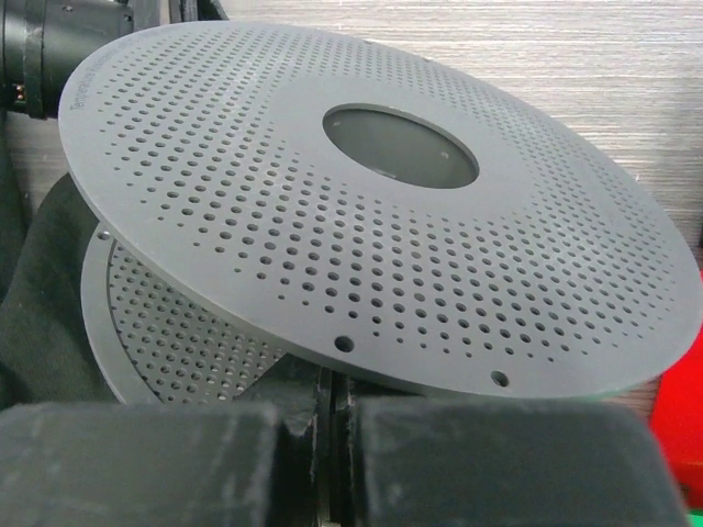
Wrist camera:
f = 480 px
Distance of the spot at pixel [198, 86] from the lens (cm)? Reply in plain English. The depth is 13.1cm.
Estimate depth: the spot at pixel [211, 326]. Answer in cm. Reply in plain English. Roughly 14.4cm from the viewpoint.
Would the spot at pixel [626, 230] be more than 30cm from the camera in this shot? No
How far is the spot at pixel [627, 70] located from the spot at pixel [432, 49] (cm)? Reply in plain English. The distance is about 12.6cm.
From where this photo was taken, how far away is the spot at pixel [533, 161] (cm)? Reply in plain English. Depth: 15.4cm.
The spot at pixel [432, 49] — depth (cm)? Reply in plain English. Looks like 31.6cm.
